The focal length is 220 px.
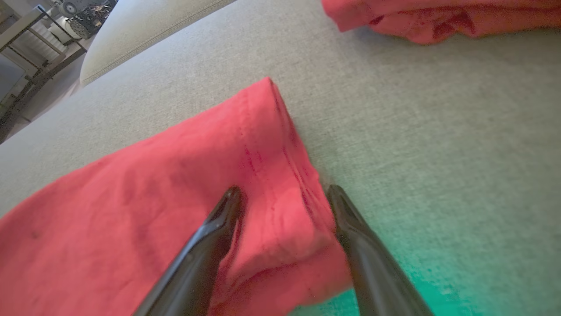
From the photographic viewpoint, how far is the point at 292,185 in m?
0.088

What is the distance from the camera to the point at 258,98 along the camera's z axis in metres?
0.095

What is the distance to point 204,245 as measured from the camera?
0.243 ft

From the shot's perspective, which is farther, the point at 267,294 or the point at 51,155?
the point at 51,155

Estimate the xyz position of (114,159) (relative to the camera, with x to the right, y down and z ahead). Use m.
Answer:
(-0.093, -0.009, 0.119)

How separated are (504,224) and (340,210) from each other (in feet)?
0.192

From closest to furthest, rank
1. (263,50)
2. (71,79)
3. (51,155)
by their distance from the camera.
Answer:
(263,50), (51,155), (71,79)

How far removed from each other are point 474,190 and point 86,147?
0.269 meters

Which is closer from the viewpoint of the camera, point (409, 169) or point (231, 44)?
point (409, 169)

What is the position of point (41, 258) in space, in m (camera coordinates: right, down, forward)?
(-0.138, 0.048, 0.116)

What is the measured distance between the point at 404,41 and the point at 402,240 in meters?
0.112

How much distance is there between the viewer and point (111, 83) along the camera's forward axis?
0.810 ft

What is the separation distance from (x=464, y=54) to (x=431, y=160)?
0.067 meters

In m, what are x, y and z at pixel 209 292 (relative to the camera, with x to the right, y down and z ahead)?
(-0.024, 0.039, 0.072)

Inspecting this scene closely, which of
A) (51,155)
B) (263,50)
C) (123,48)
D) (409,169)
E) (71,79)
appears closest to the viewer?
(409,169)

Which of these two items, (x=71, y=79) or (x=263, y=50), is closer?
(x=263, y=50)

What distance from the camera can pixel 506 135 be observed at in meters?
0.086

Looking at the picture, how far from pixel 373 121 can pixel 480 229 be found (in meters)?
0.062

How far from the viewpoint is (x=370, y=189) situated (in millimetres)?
94

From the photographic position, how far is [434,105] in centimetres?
10.1

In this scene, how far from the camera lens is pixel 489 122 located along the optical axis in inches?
3.54

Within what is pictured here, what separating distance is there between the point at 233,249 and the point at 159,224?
1.63 inches

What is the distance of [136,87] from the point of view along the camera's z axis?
0.208m
